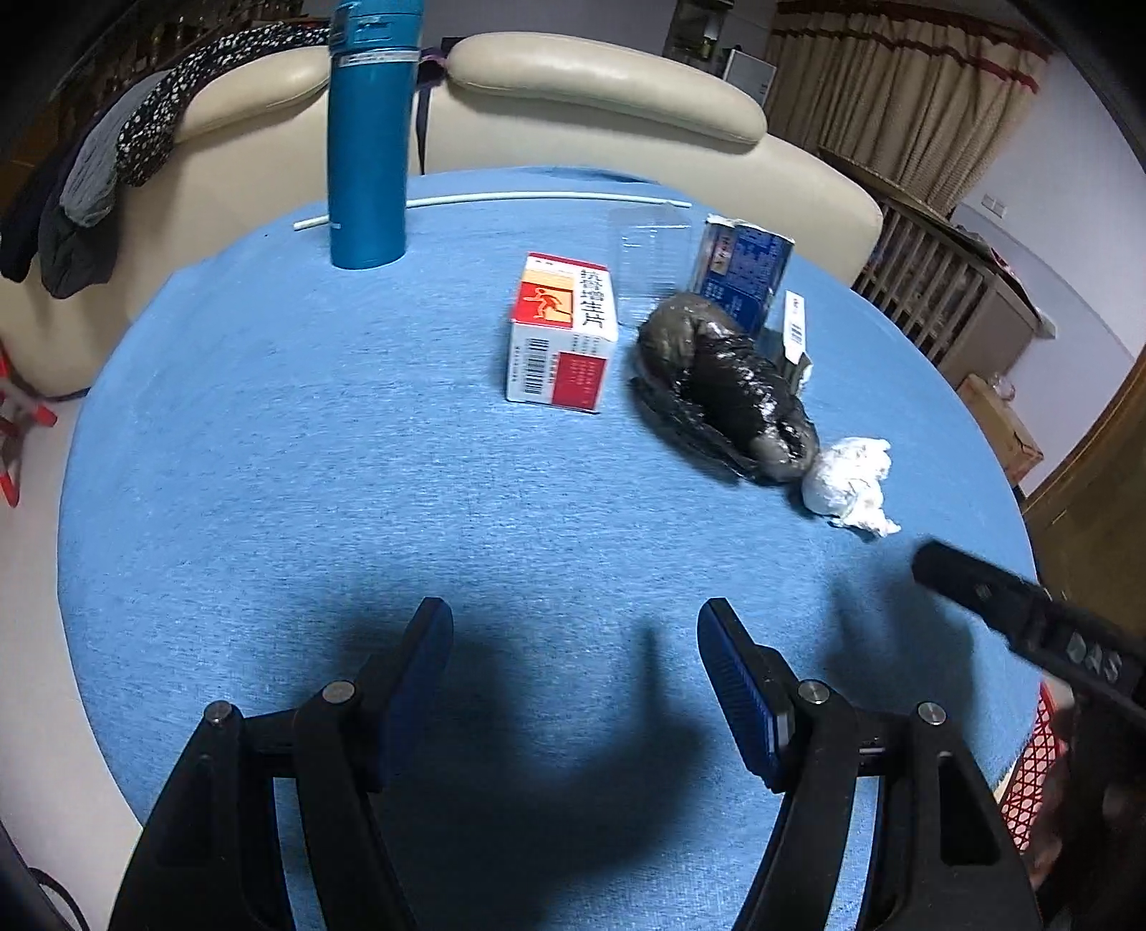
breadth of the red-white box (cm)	4.6
